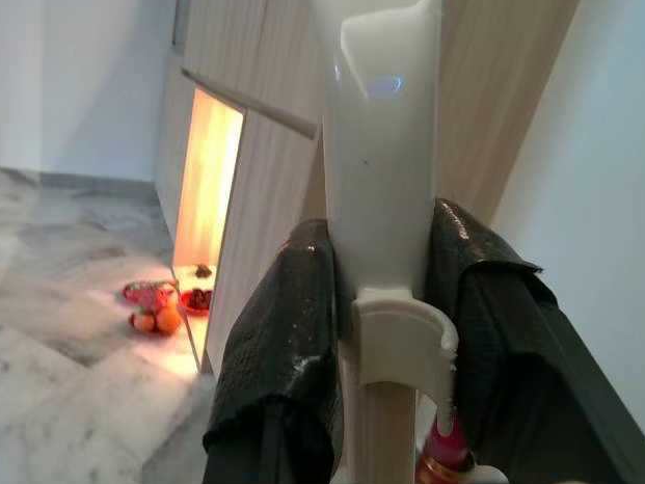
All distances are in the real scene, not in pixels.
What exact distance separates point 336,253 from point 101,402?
46.34 inches

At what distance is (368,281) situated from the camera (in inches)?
3.03

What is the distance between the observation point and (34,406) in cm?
99.1

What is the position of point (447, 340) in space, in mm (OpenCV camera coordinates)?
(19, 15, 64)

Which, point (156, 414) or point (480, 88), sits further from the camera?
point (156, 414)

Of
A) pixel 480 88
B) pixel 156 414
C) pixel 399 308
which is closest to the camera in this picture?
pixel 399 308

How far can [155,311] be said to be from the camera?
4.353 ft

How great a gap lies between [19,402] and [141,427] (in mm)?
286

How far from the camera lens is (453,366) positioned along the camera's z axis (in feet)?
0.21

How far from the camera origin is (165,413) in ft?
3.48

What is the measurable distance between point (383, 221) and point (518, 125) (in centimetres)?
86.3

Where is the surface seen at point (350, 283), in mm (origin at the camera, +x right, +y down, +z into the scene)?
(5, 8, 78)

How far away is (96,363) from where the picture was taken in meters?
1.17

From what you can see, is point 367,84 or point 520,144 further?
point 520,144

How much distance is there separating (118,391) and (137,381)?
0.179 feet

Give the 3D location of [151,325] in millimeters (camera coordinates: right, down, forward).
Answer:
(-535, 261, 1321)

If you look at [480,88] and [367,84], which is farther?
[480,88]

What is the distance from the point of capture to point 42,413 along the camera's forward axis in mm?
978

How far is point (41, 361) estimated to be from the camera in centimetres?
112.4

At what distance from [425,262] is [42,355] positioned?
4.437 ft

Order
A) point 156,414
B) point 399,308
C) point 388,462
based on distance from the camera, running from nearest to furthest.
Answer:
point 399,308 → point 388,462 → point 156,414

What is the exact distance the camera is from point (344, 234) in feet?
0.25

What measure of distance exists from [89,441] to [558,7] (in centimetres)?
130.9
